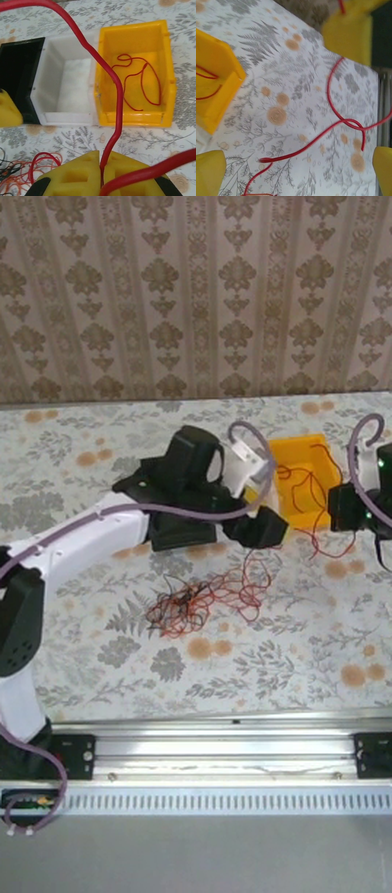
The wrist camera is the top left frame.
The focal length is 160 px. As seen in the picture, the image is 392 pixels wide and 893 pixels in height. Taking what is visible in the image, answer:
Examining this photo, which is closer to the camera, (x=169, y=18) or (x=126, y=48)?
(x=126, y=48)

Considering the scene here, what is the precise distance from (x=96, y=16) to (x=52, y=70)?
0.211 m

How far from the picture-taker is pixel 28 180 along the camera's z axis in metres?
0.312

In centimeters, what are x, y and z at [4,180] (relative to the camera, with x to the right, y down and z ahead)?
(-19.0, 16.8, 32.2)

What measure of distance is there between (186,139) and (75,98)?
22.6 cm

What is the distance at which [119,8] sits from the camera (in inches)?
16.56

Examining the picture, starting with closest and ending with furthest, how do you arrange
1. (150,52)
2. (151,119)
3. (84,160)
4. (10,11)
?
(84,160), (151,119), (150,52), (10,11)

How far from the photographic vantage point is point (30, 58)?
1.312 ft

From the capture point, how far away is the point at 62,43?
1.123ft

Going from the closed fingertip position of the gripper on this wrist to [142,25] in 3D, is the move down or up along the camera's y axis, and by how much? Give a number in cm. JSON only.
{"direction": "up", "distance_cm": 16.4}

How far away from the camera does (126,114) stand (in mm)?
263

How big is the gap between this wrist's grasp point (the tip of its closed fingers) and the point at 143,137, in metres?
0.211

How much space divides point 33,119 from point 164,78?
9.99 inches

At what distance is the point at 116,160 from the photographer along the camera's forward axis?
0.255 ft

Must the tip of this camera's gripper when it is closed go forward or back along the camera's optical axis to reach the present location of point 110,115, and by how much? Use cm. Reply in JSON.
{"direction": "forward", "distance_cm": 17.6}

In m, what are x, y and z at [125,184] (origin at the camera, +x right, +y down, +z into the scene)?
(0.009, 0.028, 0.052)

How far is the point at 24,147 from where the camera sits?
1.123 ft

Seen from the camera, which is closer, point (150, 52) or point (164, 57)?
point (164, 57)

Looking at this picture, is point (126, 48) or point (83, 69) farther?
point (83, 69)

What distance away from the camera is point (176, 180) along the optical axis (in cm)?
24.8

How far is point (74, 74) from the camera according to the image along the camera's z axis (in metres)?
0.377

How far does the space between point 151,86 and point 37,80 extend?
0.218 m

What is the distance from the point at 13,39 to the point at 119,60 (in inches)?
13.97

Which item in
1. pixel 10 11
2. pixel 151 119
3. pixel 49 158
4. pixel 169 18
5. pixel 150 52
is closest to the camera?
pixel 151 119

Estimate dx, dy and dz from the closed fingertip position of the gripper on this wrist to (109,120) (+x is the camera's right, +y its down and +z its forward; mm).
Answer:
(18, 3, 179)

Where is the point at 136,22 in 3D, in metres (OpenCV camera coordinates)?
(0.094, -0.185, 0.388)

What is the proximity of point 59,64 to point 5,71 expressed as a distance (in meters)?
0.126
